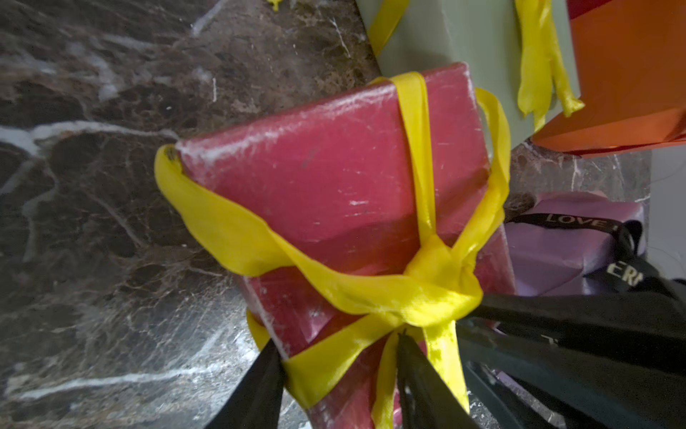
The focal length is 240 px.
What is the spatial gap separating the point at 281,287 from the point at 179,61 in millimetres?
130

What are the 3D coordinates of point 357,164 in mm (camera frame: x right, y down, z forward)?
(6, -17, 89)

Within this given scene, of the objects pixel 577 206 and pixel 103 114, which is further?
pixel 577 206

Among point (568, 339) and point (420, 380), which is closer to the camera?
point (420, 380)

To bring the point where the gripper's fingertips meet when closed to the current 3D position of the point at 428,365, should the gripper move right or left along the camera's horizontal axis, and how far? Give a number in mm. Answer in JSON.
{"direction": "right", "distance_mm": 28}

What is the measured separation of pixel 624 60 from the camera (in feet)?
0.67

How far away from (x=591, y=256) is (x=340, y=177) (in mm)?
198

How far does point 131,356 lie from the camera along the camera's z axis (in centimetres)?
12.3

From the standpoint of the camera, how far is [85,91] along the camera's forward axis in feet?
0.37

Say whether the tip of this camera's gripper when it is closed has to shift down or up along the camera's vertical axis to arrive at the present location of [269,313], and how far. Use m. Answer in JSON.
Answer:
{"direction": "up", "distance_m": 0.021}

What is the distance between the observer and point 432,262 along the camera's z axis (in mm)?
90

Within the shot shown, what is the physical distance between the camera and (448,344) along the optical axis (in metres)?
0.09

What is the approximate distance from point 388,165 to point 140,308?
0.463 ft

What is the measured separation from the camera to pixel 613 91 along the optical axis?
0.691ft

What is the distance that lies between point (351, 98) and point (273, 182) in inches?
1.63

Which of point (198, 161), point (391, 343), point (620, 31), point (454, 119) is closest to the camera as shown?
point (198, 161)

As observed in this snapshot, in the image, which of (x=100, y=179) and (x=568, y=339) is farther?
(x=100, y=179)

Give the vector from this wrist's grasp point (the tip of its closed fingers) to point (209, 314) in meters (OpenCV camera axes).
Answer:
(-0.075, 0.003, 0.042)

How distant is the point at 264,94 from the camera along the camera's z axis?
14.8cm

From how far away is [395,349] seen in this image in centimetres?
8.9

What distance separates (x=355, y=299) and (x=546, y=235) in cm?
21.8

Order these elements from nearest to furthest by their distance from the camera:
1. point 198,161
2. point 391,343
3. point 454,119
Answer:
point 198,161 → point 391,343 → point 454,119

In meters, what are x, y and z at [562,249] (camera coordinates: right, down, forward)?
(0.169, 0.025, 0.182)

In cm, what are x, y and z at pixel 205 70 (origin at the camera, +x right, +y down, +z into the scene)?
(-7.5, -7.5, 13.4)

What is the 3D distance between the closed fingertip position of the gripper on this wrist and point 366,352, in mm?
11

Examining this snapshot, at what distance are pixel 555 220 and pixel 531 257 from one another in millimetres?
56

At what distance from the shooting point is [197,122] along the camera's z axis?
133mm
